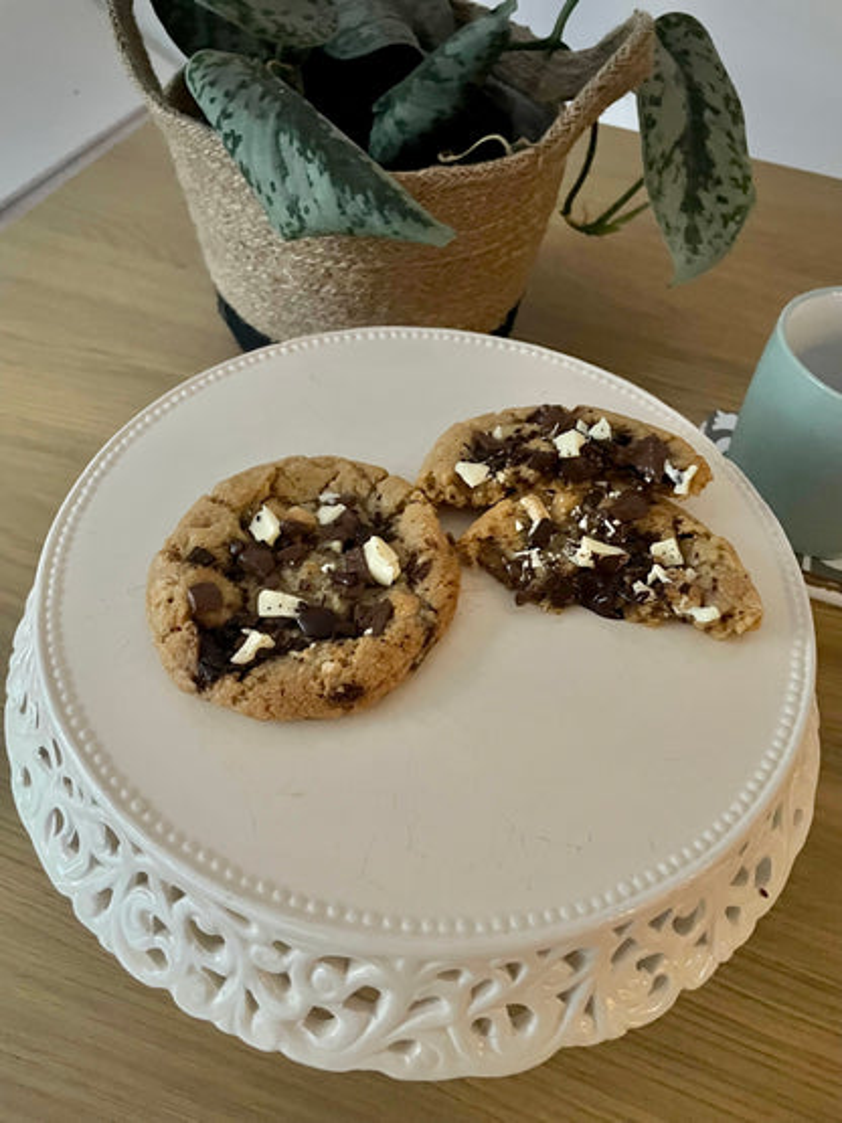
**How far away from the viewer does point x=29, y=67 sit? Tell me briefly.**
Measured from the camera, point x=29, y=67 is 93.8 centimeters away.

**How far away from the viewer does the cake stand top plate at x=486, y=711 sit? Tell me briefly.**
Measured from the camera, the cake stand top plate at x=486, y=711 is 54.8 centimeters away.

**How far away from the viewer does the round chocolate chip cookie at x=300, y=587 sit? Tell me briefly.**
Measured from the camera, the round chocolate chip cookie at x=300, y=587 is 57.2 centimeters away.

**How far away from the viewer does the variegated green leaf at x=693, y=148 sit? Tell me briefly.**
Measured from the camera, the variegated green leaf at x=693, y=148 is 65.3 centimeters away.

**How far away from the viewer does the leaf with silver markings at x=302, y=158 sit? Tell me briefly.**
Measured from the camera, the leaf with silver markings at x=302, y=158 is 56.6 centimeters away.

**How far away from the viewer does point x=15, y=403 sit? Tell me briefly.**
Measured from the camera, point x=15, y=403 is 76.7 centimeters away.

